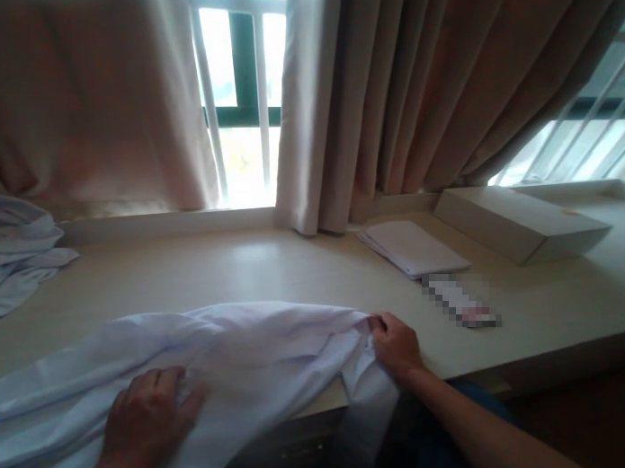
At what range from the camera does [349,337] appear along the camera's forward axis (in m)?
0.508

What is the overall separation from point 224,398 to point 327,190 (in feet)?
1.890

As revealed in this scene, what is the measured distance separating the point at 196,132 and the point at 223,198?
0.889ft

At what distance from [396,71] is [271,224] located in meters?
0.607

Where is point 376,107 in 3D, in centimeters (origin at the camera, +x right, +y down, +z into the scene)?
(14.5, -38.4, 63.3)

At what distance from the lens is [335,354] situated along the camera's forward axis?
469mm

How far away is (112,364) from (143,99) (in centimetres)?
66.3

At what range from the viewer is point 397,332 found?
471mm

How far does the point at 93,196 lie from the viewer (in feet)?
2.371

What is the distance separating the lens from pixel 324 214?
2.540ft

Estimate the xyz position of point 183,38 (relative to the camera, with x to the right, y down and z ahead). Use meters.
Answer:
(-0.270, -0.548, 0.549)

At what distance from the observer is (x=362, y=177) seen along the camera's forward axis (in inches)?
29.29

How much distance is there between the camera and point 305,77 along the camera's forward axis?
22.24 inches

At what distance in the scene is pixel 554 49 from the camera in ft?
2.285

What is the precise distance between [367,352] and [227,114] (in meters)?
0.802

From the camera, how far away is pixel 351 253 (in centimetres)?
79.5

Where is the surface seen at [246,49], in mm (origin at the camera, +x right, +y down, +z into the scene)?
(-155, -575, 622)

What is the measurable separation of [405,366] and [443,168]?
758 mm
